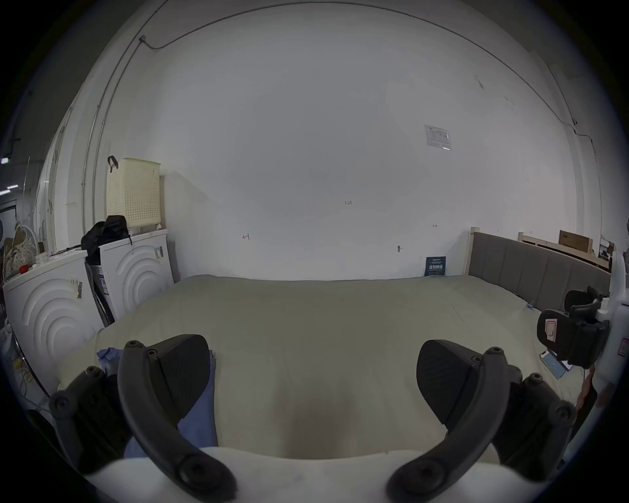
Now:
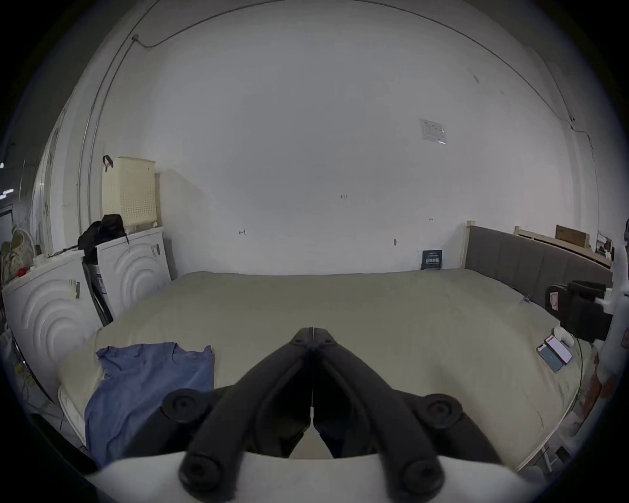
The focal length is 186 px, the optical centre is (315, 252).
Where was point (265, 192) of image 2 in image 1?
[270, 197]
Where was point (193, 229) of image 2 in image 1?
[197, 232]
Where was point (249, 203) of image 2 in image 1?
[254, 207]
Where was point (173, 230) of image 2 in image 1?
[176, 233]
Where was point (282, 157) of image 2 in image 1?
[287, 162]
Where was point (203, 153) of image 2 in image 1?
[208, 156]
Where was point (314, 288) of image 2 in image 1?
[317, 294]
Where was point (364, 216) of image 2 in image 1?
[368, 223]
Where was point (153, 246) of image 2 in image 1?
[157, 248]
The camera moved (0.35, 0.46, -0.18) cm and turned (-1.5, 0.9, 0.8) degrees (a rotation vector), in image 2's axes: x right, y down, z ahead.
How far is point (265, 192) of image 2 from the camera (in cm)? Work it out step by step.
Same point in image 1: (270, 197)
Lens distortion: small
Without the rotation = (270, 197) rotated by (1.5, -0.9, -0.8) degrees = (266, 192)
Shift in x = 266 - 265 = 1 px, too small to triangulate
Estimated depth ≈ 105.7 cm
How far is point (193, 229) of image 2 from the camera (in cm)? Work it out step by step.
Same point in image 1: (197, 232)
Lens distortion: too large to triangulate
Estimated depth ≈ 111.1 cm
